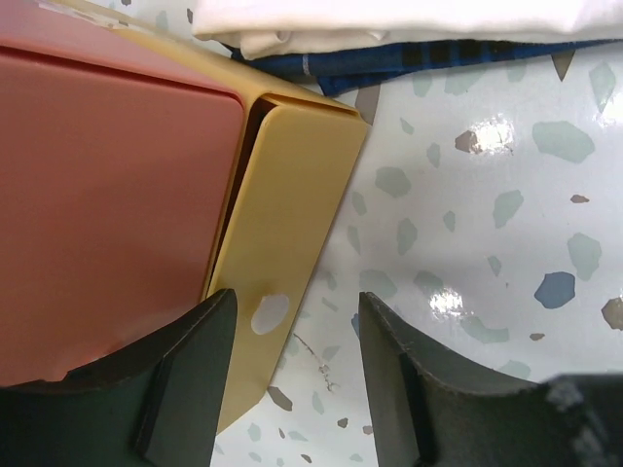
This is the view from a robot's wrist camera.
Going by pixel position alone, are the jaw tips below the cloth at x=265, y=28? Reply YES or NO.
YES

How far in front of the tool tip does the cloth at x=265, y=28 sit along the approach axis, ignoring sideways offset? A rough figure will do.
8 centimetres

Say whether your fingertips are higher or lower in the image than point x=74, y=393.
higher

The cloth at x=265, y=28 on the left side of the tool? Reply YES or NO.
YES

